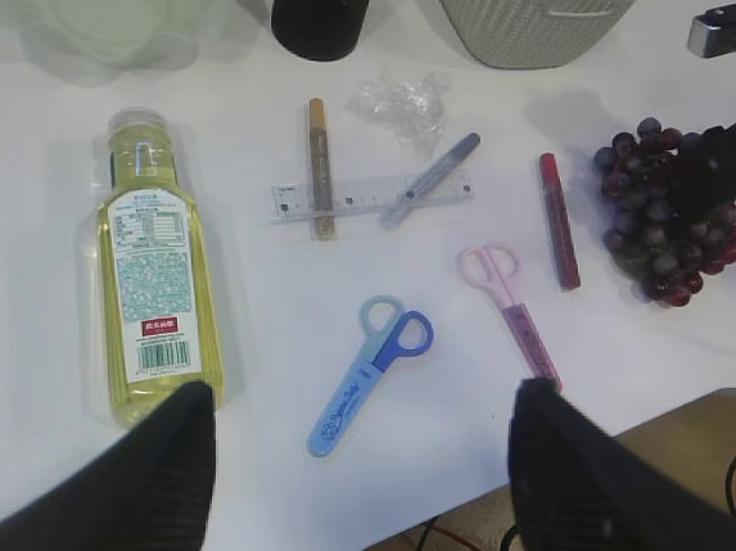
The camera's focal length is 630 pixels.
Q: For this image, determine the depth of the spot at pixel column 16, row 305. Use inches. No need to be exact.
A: 15in
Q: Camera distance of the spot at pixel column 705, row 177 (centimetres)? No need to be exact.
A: 45cm
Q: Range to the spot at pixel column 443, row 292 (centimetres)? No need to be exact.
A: 47cm
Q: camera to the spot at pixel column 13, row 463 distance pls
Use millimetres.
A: 347mm
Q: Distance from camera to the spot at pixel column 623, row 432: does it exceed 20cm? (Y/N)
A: Y
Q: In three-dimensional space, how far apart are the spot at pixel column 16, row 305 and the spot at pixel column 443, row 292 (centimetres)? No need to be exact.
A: 28cm
